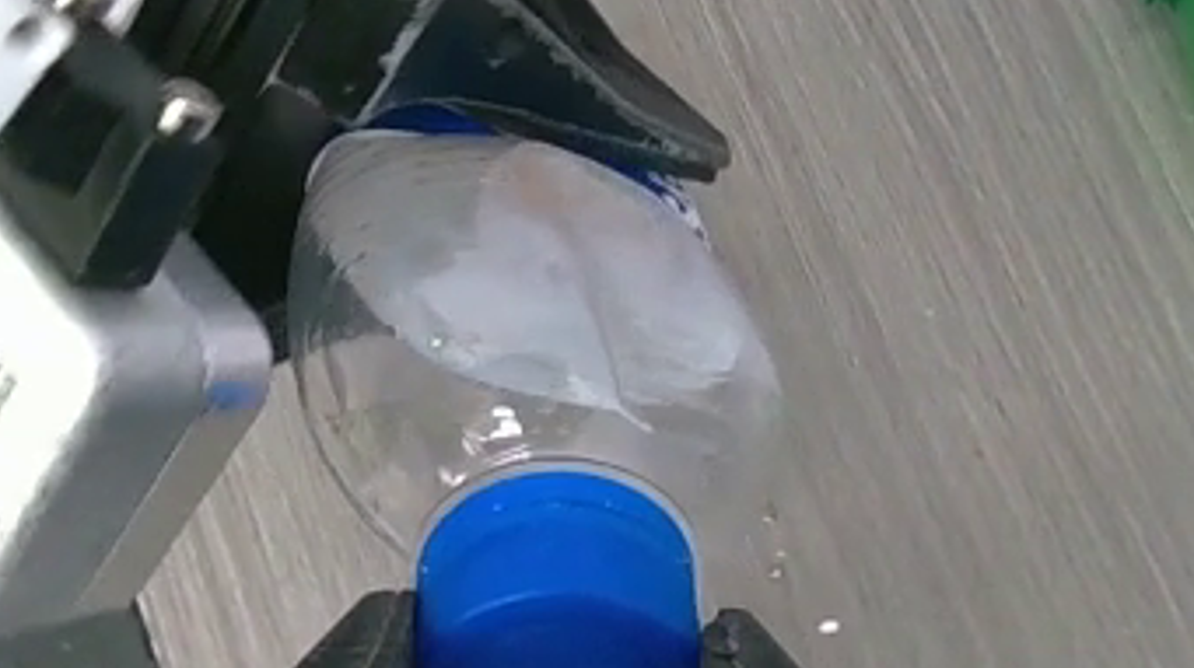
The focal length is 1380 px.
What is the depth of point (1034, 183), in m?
0.401
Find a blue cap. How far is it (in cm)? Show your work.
Location: (558, 655)
Edges: (418, 633), (698, 633)
Apparent size = 698 - 418 = 280 px
Actual size ≈ 2.7 cm
Depth = focal length · actual size / apparent size = 1380 · 2.7 / 280 = 13.3 cm
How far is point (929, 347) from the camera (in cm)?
39.8
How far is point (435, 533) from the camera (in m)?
0.146
